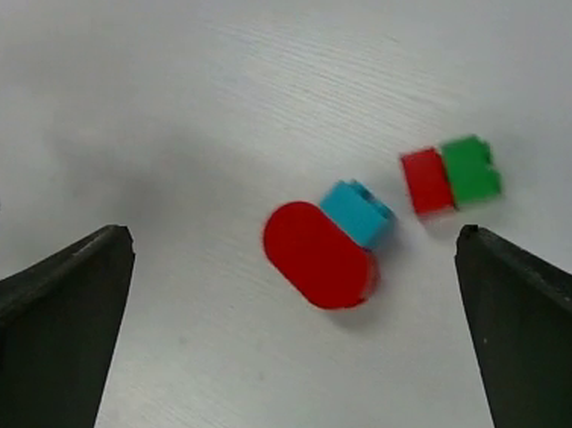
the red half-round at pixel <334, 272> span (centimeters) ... 6.5
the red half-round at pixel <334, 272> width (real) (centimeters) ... 3.6
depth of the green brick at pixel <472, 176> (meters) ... 0.290
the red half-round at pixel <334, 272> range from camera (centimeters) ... 30.0
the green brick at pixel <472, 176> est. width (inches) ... 0.9
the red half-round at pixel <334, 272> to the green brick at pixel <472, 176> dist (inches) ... 3.2
